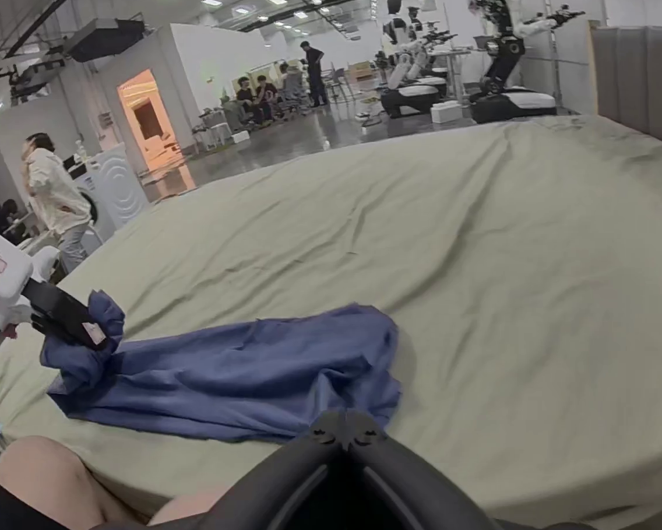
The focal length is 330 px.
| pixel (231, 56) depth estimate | 7.0 meters |
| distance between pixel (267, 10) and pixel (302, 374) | 8.9 meters |
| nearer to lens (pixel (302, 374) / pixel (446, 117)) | pixel (302, 374) |
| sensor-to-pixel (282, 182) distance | 1.0 meters |
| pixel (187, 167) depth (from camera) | 5.6 meters |
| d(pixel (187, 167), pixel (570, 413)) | 6.4 meters |
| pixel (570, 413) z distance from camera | 0.2 meters |
